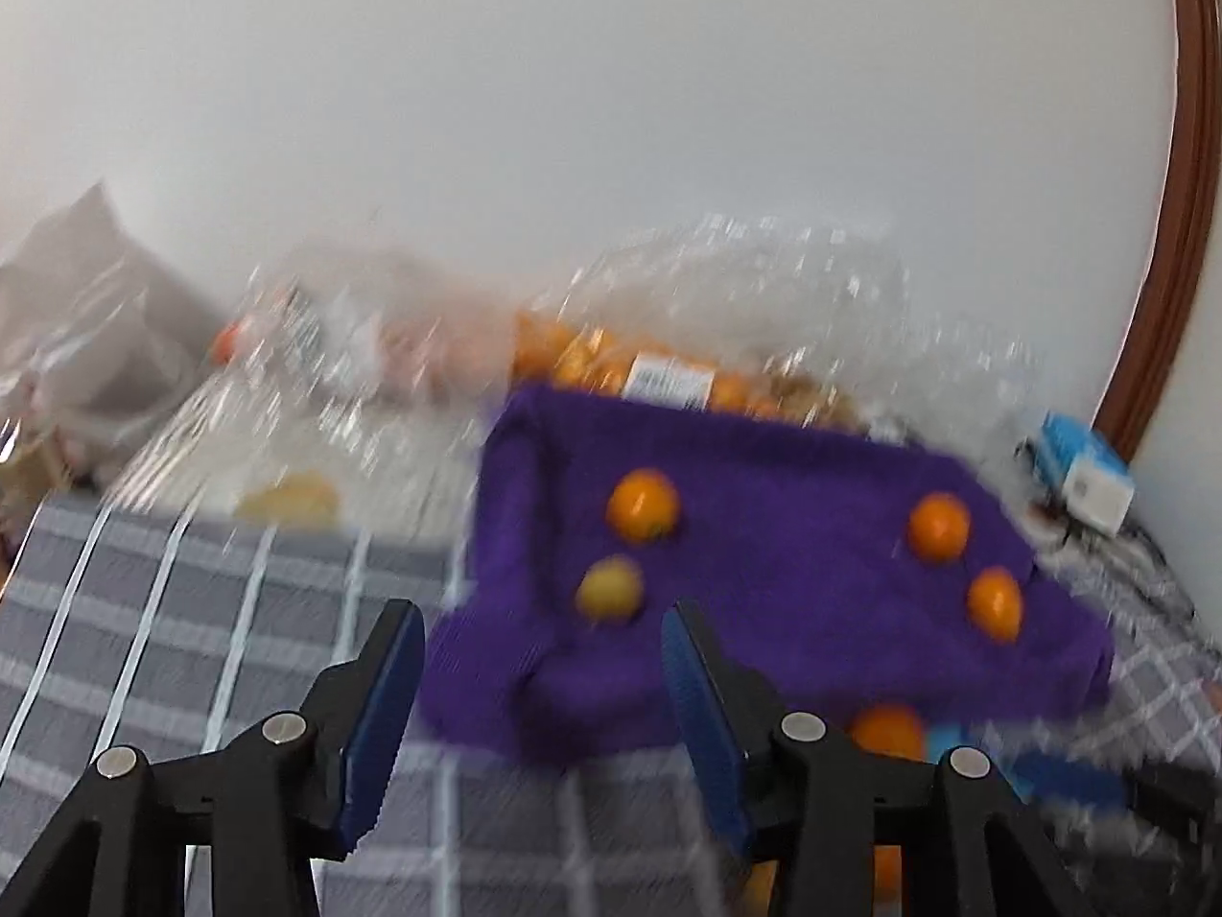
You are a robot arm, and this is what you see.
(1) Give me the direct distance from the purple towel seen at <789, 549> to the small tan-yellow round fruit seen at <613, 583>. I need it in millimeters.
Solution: 125 mm
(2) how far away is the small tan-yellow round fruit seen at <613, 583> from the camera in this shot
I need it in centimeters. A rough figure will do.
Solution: 23 cm
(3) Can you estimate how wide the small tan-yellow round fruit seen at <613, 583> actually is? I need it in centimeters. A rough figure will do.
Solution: 3 cm
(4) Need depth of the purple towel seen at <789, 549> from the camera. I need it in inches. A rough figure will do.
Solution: 12 in
